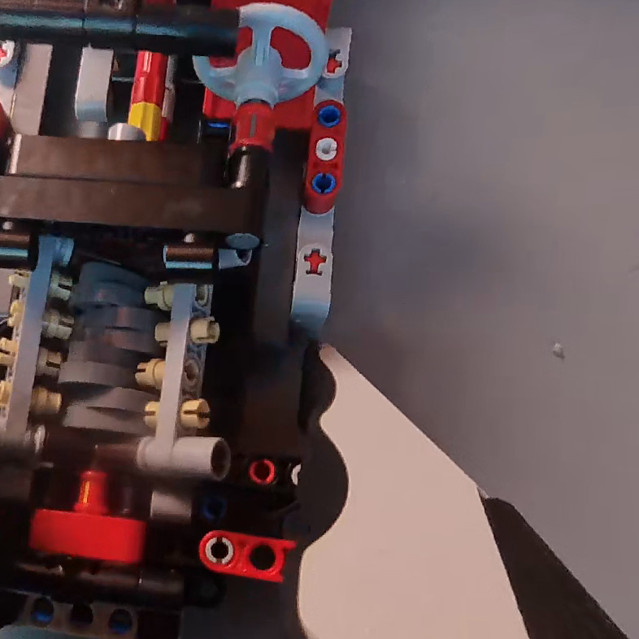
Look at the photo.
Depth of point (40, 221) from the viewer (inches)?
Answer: 4.3 inches
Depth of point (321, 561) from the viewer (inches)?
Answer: 3.2 inches
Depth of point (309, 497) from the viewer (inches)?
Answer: 4.3 inches
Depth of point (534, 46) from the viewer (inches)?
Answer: 7.7 inches
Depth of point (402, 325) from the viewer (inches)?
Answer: 6.6 inches
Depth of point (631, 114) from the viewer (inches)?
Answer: 7.6 inches
